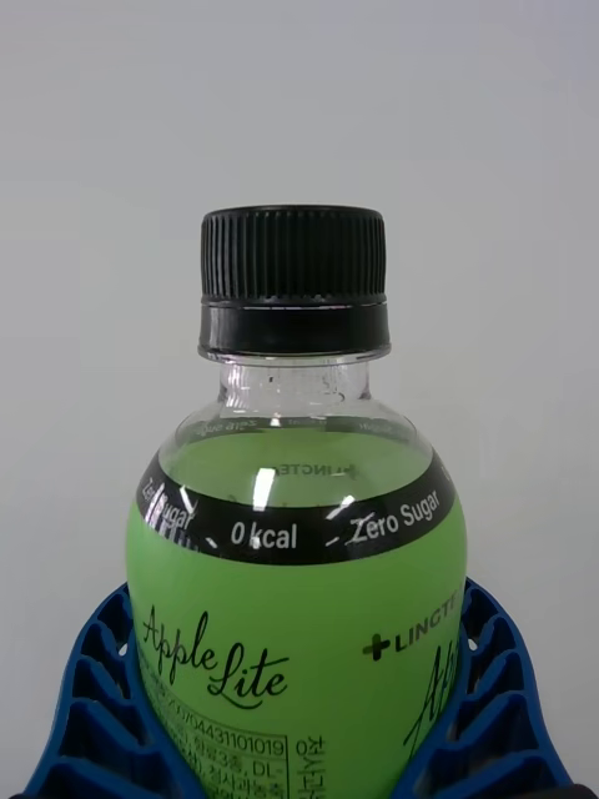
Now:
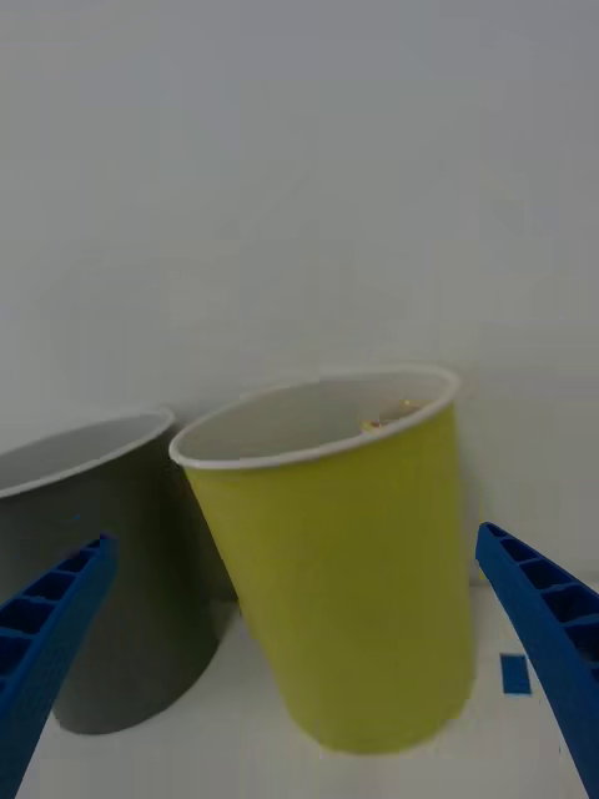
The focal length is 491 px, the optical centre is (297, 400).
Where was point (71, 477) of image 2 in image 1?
out of view
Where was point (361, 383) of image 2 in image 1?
out of view
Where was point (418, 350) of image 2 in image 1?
out of view
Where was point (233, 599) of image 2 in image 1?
out of view
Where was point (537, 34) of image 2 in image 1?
out of view
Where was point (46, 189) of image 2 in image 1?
[28, 407]
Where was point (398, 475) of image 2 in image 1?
out of view
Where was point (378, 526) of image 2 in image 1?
out of view
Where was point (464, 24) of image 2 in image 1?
out of view
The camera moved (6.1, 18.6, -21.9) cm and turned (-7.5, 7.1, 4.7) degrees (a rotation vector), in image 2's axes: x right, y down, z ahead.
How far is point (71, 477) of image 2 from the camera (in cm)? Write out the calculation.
Same point in image 1: out of view, so can't triangulate
Depth ≈ 34.3 cm
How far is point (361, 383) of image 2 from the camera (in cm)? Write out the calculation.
Same point in image 1: out of view, so can't triangulate
Depth ≈ 43.7 cm
